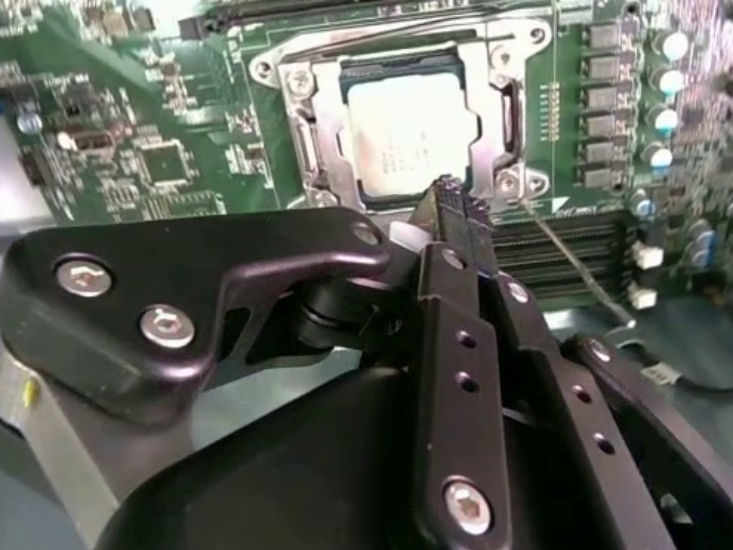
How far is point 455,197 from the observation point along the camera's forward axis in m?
0.153

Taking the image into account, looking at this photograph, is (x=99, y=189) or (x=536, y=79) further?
(x=99, y=189)

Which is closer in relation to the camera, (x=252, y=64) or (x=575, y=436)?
(x=575, y=436)

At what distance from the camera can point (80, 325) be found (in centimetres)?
6.8

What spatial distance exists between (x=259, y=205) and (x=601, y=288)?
0.147 metres

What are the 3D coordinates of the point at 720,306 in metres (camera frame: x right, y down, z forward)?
(0.149, 0.013, 0.238)

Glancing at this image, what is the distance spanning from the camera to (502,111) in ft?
0.663

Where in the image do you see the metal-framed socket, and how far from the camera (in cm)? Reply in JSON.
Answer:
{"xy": [504, 129], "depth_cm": 20.6}

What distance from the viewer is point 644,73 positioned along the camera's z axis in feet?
0.650

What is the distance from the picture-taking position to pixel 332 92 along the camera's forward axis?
0.654 ft

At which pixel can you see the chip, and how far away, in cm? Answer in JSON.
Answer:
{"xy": [402, 144], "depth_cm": 20.8}

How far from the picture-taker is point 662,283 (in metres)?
0.248

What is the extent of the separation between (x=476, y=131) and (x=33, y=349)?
166 mm

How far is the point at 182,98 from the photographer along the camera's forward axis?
0.210 meters

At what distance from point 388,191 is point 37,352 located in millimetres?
160

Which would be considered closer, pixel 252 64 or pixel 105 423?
pixel 105 423

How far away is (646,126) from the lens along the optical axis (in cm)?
20.9

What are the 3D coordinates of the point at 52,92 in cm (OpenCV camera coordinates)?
(-11.0, -6.4, 21.0)
